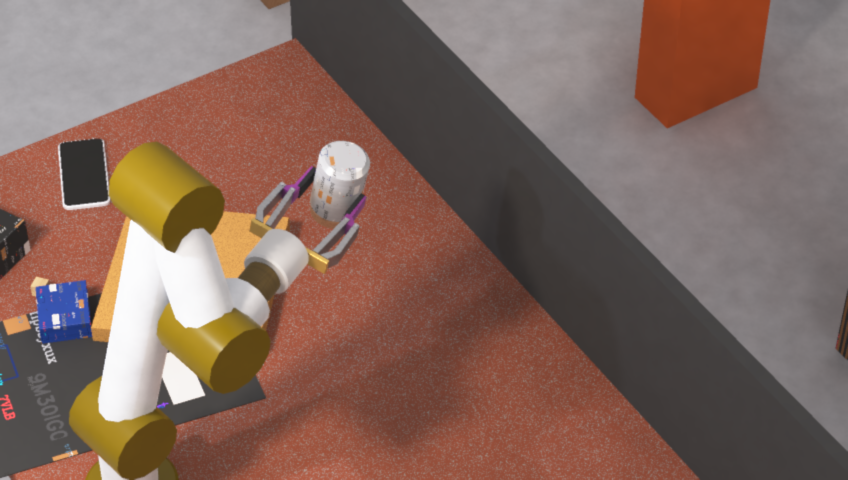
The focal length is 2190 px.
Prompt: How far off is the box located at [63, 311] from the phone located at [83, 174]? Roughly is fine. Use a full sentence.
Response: Taking depth into account, the phone located at [83, 174] and the box located at [63, 311] are 1 ft apart.

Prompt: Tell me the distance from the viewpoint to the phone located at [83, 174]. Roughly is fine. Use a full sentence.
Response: The distance from the camera to the phone located at [83, 174] comes out to 11 ft.

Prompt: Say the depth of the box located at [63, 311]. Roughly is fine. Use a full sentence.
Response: From the viewpoint of this photo, the box located at [63, 311] is 10 ft away.

